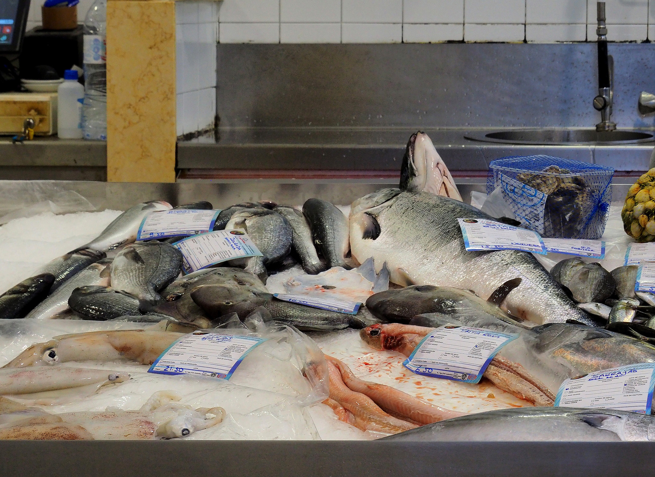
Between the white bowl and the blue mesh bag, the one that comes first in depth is the blue mesh bag.
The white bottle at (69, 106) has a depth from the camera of 2.9 m.
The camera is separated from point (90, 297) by 1.5 m.
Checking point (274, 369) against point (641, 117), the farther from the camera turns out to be point (641, 117).
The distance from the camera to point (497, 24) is 3.2 m.
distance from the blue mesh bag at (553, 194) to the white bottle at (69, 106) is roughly 1.6 m
